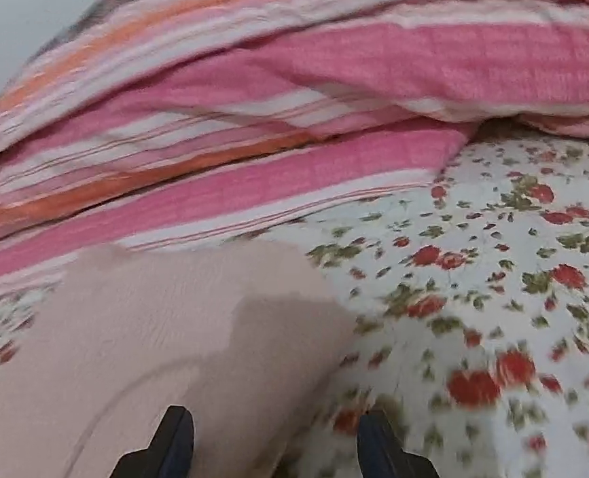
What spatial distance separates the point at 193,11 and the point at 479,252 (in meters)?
0.33

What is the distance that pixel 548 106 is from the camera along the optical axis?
11.66 inches

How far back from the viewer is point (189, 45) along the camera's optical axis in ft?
1.11

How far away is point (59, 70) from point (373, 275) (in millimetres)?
403

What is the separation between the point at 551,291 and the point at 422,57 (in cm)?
20.7

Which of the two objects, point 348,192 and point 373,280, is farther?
point 348,192

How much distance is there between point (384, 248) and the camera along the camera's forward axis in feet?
0.88

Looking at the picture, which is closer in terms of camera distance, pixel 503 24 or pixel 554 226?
pixel 554 226

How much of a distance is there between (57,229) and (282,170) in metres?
0.29

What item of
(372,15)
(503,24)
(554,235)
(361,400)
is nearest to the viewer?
(361,400)

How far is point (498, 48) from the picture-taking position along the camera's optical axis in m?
0.29

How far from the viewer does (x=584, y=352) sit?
15.3cm

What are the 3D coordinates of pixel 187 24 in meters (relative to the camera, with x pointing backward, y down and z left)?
(-0.344, -0.204, 0.095)

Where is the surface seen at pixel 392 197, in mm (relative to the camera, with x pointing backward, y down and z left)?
(-311, -33, -73)

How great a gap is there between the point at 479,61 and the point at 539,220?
0.463 feet

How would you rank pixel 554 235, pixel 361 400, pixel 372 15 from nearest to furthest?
pixel 361 400 → pixel 554 235 → pixel 372 15

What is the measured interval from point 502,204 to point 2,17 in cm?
85.7

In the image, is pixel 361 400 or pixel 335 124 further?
pixel 335 124

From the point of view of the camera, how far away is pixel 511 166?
0.31 meters

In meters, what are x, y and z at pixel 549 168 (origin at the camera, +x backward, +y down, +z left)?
(-0.294, -0.066, -0.206)

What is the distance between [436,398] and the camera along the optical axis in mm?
159

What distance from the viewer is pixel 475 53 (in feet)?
0.96

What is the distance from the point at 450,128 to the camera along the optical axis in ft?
1.14
